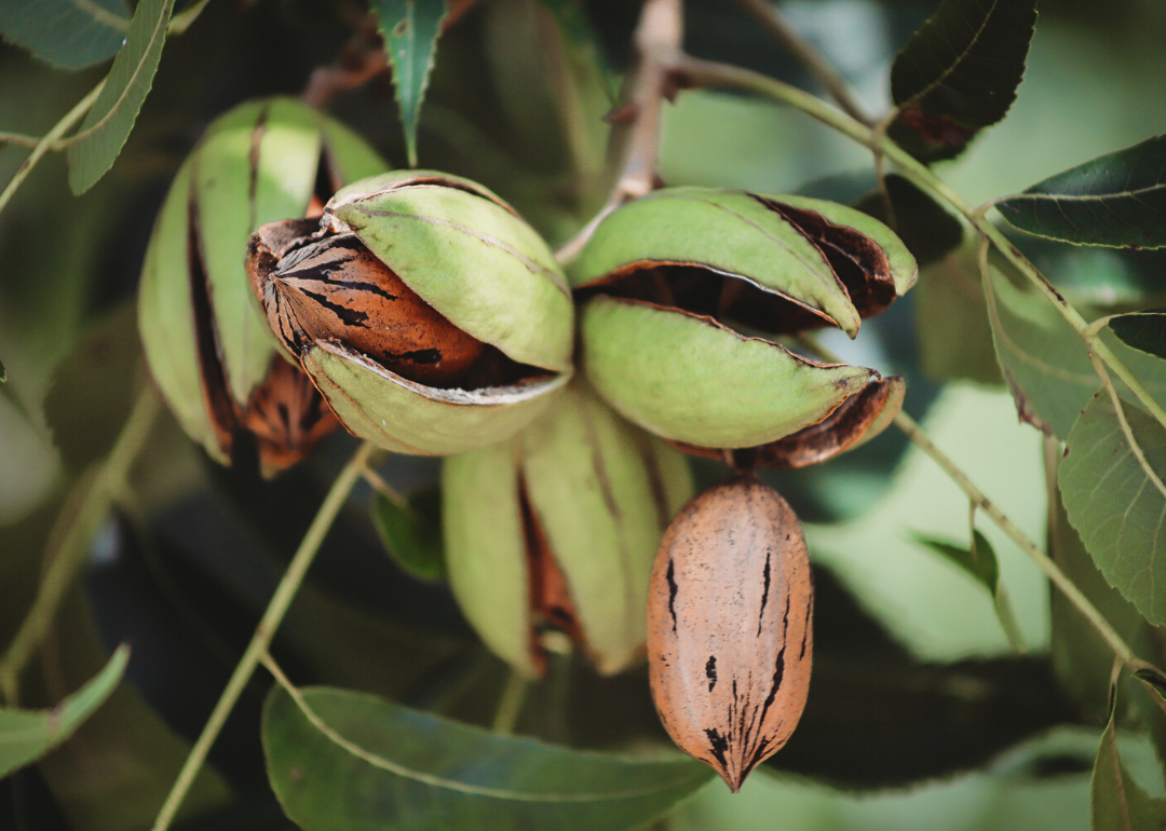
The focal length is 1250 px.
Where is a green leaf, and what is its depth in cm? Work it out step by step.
Position in the image: (448, 771)
Endpoints: (266, 749), (707, 781)
Size in pixels = √((707 − 266)² + (781 − 749)²) = 442 px
Actual size ≈ 6.4 cm
Depth = focal length × actual size / size in pixels = 1250 × 6.4 / 442 = 18.1 cm
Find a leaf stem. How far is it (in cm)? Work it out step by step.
Position in the image: (1020, 541)
Endpoints: (899, 412), (1141, 665)
Size in pixels = √((1141 − 899)² + (665 − 412)²) = 350 px
Actual size ≈ 4.7 cm
Depth = focal length × actual size / size in pixels = 1250 × 4.7 / 350 = 16.8 cm
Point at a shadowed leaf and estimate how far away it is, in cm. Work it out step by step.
Position in the image: (1068, 622)
Endpoints: (1054, 441), (1098, 722)
Size in pixels = √((1098 − 1054)² + (722 − 441)²) = 284 px
Actual size ≈ 4.1 cm
Depth = focal length × actual size / size in pixels = 1250 × 4.1 / 284 = 18.0 cm
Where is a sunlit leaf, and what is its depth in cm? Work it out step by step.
Position in the image: (985, 576)
Endpoints: (918, 535), (1024, 646)
Size in pixels = √((1024 − 918)² + (646 − 535)²) = 153 px
Actual size ≈ 2.1 cm
Depth = focal length × actual size / size in pixels = 1250 × 2.1 / 153 = 17.2 cm
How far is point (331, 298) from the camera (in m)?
0.142
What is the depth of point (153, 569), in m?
0.234
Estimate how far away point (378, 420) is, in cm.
14.5
